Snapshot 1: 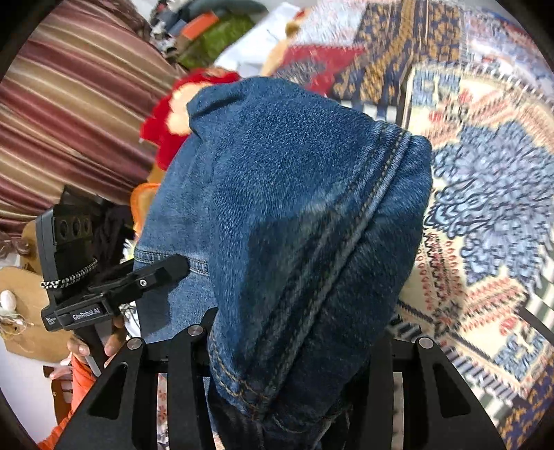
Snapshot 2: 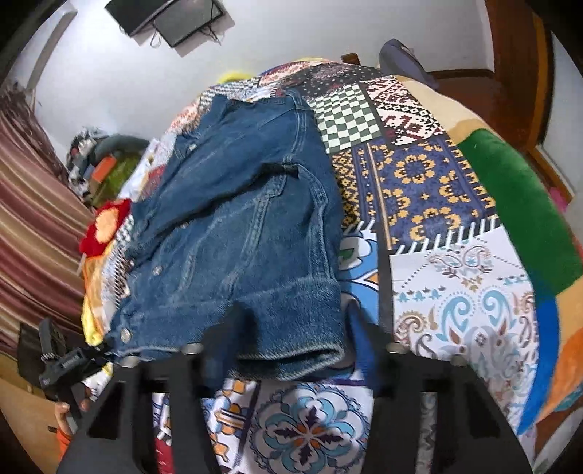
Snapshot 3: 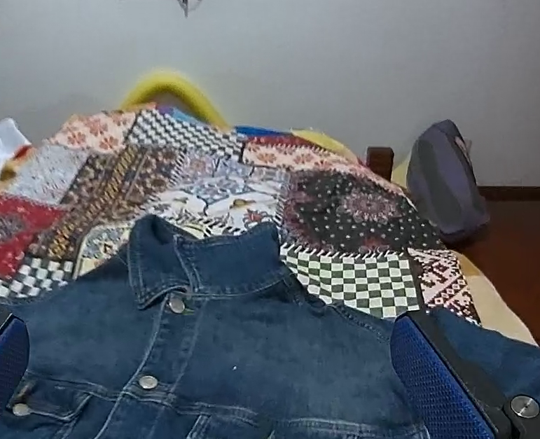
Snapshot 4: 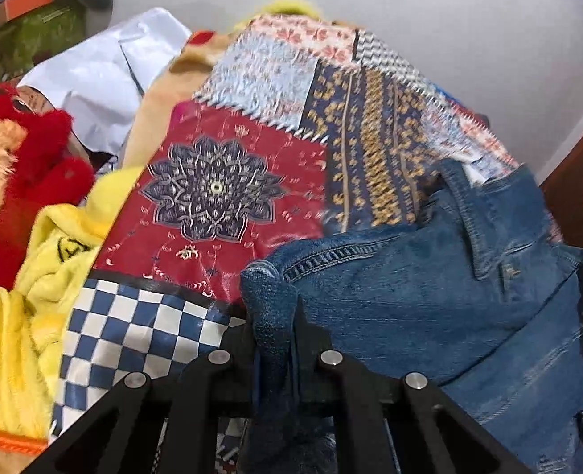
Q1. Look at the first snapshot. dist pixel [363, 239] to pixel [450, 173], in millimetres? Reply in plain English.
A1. approx 131 mm

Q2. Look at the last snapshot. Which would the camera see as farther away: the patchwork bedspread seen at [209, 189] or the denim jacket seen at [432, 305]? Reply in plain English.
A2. It would be the patchwork bedspread.

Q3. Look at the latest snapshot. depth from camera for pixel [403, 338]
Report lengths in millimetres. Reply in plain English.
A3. Approximately 143 mm.

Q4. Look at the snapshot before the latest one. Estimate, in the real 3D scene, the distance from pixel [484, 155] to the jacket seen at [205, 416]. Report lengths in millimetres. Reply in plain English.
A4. That's roughly 1840 mm.

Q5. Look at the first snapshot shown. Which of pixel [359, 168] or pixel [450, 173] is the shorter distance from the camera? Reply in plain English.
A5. Pixel [359, 168] is closer.

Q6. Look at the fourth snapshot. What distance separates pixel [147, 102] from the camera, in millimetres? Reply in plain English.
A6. It's about 250 mm away.

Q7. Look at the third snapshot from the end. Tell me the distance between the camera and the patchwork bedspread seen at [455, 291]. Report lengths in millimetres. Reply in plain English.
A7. 107 mm from the camera.

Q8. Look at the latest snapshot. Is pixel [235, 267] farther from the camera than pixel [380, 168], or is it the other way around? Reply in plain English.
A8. My answer is pixel [380, 168].

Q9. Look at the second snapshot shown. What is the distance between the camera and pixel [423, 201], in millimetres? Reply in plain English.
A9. Around 167 mm.

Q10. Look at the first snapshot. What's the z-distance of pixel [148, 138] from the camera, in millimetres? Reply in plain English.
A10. Looks like 440 mm.

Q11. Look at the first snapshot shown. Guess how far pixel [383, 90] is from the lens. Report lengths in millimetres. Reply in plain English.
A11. The camera is 171 mm from pixel [383, 90].

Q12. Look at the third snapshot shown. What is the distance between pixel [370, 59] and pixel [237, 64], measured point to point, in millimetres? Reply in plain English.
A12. About 520 mm, straight-line.

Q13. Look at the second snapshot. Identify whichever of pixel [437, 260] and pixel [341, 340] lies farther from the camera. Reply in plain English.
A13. Pixel [437, 260], it's more distant.

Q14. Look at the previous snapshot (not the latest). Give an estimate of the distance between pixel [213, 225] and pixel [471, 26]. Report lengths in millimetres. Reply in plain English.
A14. Straight line: 1514 mm.

